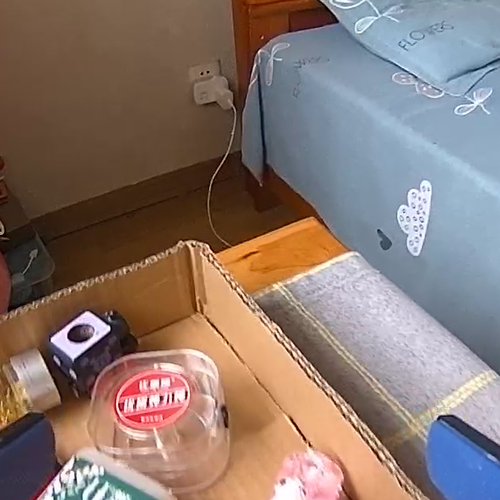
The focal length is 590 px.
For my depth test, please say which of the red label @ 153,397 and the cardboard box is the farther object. That's the cardboard box.
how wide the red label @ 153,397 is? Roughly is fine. About 4 centimeters.
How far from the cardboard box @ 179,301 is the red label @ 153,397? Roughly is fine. Approximately 11 centimeters.
